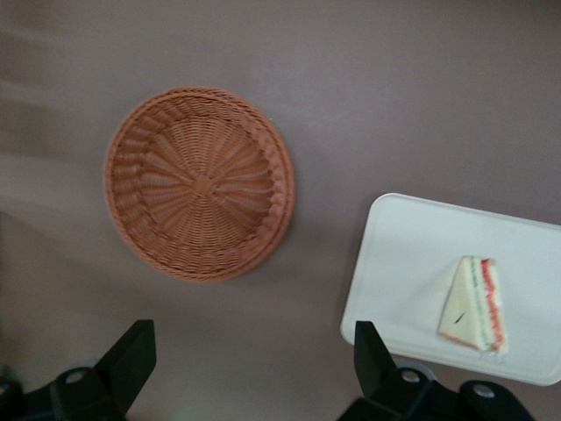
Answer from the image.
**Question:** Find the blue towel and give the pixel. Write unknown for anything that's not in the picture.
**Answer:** unknown

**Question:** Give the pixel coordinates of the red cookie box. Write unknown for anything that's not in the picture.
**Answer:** unknown

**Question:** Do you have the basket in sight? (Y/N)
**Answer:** Y

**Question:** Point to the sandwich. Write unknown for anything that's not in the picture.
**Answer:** (473, 303)

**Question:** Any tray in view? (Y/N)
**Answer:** Y

